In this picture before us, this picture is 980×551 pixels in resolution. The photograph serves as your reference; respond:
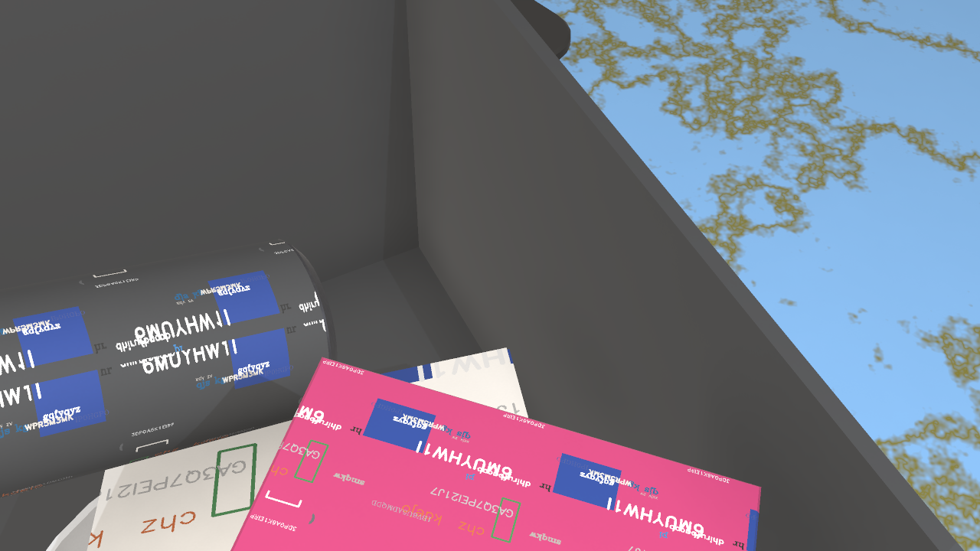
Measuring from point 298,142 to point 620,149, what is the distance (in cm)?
20.9

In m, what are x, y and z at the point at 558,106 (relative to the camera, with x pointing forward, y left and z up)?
(0.380, -0.023, 0.056)

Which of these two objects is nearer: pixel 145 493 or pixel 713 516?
pixel 713 516

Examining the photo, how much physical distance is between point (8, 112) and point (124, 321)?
0.416 ft

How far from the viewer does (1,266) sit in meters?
0.488

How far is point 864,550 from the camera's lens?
300mm

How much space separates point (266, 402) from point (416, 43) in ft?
0.606

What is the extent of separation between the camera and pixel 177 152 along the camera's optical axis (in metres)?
0.488

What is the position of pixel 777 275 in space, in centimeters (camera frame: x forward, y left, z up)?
(60.7, -15.4, 0.0)

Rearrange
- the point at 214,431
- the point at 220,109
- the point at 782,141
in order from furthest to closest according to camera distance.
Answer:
1. the point at 782,141
2. the point at 220,109
3. the point at 214,431

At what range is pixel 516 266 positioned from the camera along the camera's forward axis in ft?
1.564

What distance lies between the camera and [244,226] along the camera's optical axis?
54.0 cm

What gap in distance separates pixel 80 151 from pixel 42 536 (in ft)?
0.568

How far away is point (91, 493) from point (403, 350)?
0.159 meters

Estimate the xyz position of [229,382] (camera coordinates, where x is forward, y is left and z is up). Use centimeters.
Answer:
(37.6, 8.6, -3.5)

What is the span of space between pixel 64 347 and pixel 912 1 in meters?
0.616

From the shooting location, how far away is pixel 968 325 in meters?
0.588

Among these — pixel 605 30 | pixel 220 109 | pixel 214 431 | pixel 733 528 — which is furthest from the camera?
pixel 605 30

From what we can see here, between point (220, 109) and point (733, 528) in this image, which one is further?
point (220, 109)

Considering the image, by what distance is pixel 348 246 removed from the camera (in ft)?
1.919

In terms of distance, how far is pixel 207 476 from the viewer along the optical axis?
40.6 centimetres

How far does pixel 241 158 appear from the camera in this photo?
0.508 m
